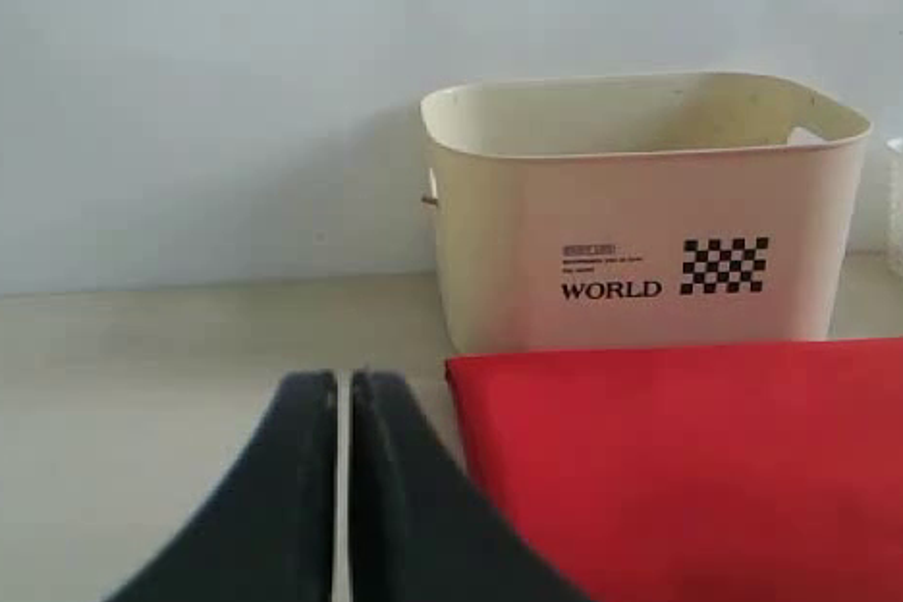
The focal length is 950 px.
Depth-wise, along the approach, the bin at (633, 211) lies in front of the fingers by three hundred eighty-nine millimetres.
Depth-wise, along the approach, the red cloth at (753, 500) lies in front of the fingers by two hundred fifty-four millimetres.
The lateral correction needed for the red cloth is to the right.
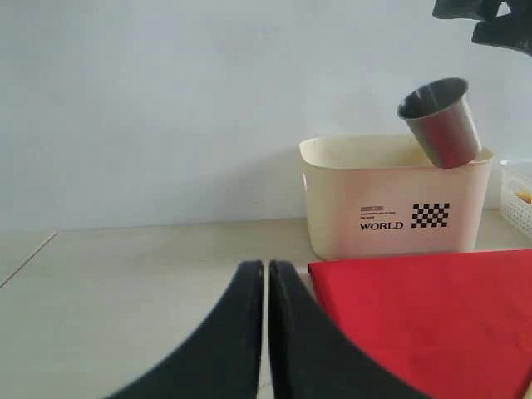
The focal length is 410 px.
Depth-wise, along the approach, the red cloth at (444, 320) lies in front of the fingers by two hundred forty-nine millimetres.
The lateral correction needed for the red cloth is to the right.
